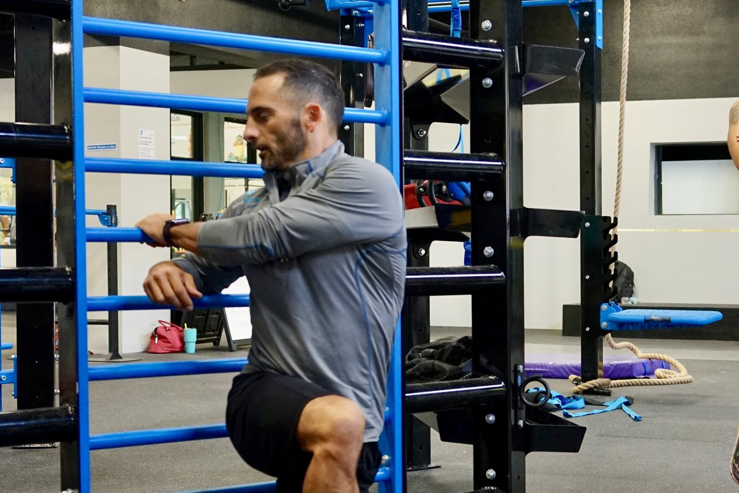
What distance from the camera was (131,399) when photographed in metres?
6.12

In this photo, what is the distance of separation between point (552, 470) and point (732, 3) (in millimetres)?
8218

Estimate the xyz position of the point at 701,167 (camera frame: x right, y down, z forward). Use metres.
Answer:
(3.44, -0.83, 11.11)

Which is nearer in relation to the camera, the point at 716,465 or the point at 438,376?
the point at 438,376

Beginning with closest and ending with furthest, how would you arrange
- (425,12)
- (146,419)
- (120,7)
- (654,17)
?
(425,12)
(146,419)
(120,7)
(654,17)

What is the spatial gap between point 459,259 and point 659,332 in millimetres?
2469

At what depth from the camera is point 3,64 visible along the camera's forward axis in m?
12.6

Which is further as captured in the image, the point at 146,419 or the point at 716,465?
the point at 146,419

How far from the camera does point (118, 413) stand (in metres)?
5.59

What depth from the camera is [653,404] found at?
18.3ft

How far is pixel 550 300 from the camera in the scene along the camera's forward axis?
11380 mm

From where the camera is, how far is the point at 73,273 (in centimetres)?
221

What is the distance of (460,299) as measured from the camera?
39.0ft

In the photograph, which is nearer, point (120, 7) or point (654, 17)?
point (120, 7)

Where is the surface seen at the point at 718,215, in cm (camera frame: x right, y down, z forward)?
(351, -33, 1074)

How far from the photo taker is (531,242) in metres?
11.1

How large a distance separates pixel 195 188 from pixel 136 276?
312 centimetres

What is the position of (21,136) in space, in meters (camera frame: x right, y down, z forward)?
(-0.65, -0.20, 2.17)

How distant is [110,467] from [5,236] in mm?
8026

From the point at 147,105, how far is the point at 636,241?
30.6 ft

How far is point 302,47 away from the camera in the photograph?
240cm

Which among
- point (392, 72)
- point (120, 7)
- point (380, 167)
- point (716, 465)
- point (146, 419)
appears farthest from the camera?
point (120, 7)

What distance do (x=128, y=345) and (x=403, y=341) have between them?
22.7 feet
